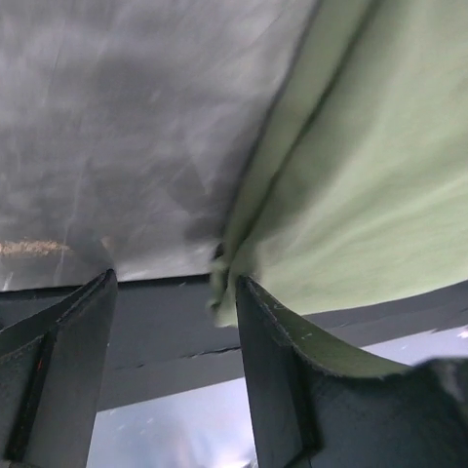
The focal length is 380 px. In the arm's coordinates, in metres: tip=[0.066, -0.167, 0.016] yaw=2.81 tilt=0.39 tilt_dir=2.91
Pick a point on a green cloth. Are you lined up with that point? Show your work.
Green cloth: pixel (369, 204)
Where the gripper would land: (166, 260)
Gap right in the image ≈ 0.084 m
Gap up in the image ≈ 0.016 m
Image right, in the arm's axes = (cos(yaw), sin(yaw)) = (cos(2.81), sin(2.81)) = (-0.946, 0.326)
Image up, in the arm's axes = (-sin(yaw), cos(yaw)) = (-0.326, -0.946)
Move = gap right × image right + gap up × image up = 0.084 × (-0.946, 0.326) + 0.016 × (-0.326, -0.946) = (-0.085, 0.012) m
New position = tip + move = (0.066, -0.167) + (-0.085, 0.012) = (-0.019, -0.155) m
Length of the move = √((-0.085)² + 0.012²) = 0.086 m
Lined up (within 0.02 m)? 0.086 ≥ 0.02, so no
